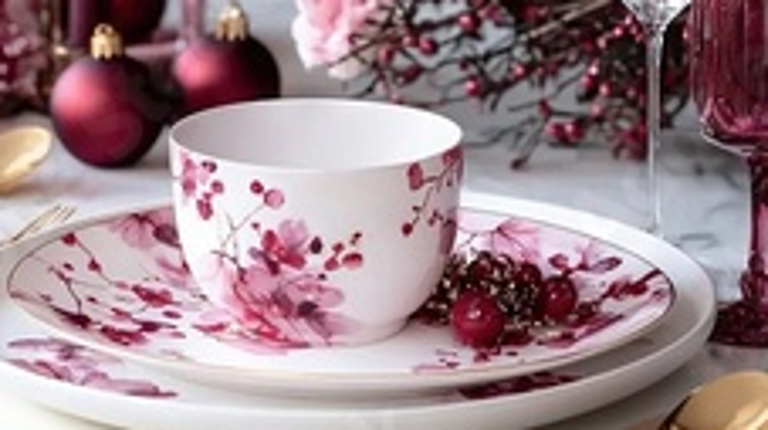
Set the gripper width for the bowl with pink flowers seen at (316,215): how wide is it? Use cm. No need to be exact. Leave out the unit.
10
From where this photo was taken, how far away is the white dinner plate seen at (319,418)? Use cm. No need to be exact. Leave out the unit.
142
